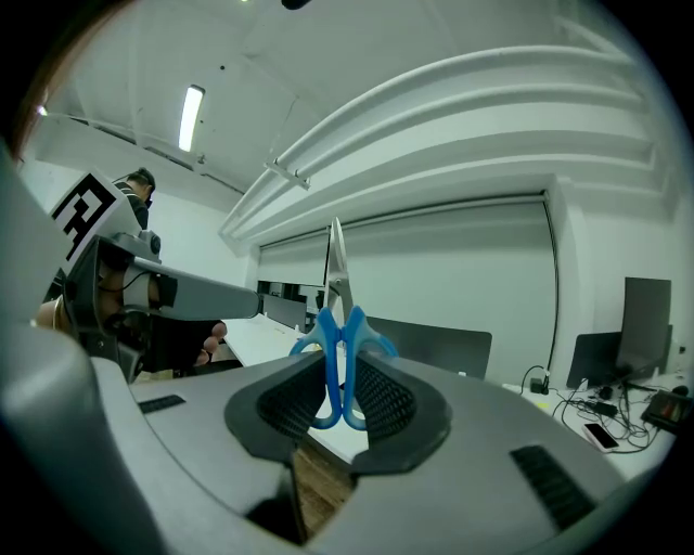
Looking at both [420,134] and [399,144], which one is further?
[399,144]

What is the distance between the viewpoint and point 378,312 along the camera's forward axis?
121.5 cm

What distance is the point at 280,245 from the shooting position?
2.412 meters

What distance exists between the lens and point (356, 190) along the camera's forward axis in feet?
4.433

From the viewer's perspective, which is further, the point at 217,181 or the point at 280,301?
the point at 217,181

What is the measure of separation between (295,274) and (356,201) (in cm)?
119.4

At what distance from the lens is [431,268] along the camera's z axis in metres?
1.023

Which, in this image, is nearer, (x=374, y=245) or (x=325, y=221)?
(x=374, y=245)

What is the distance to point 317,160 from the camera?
106.5 cm

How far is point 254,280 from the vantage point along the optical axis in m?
2.745

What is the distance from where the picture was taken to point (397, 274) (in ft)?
3.848

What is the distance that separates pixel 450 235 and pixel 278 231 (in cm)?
201.5

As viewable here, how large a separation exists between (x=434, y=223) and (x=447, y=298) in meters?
0.525

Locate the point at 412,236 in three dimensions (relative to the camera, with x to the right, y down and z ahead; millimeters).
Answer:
(485, -287, 1142)

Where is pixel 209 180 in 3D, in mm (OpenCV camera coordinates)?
(-3116, -2173, 2773)

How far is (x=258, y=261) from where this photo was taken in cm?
282.6

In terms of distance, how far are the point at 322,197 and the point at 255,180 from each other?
2660 mm
